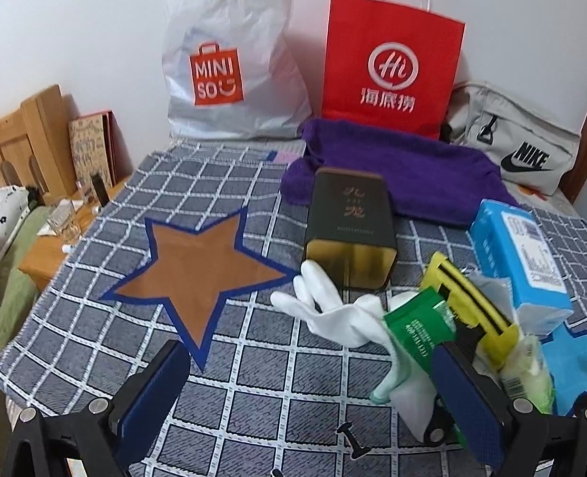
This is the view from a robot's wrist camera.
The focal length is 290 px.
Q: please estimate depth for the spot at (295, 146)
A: About 48.4 centimetres from the camera.
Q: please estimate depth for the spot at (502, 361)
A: About 16.7 centimetres from the camera.
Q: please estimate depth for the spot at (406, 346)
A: About 17.6 centimetres from the camera.
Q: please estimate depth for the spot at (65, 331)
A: About 21.2 centimetres from the camera.
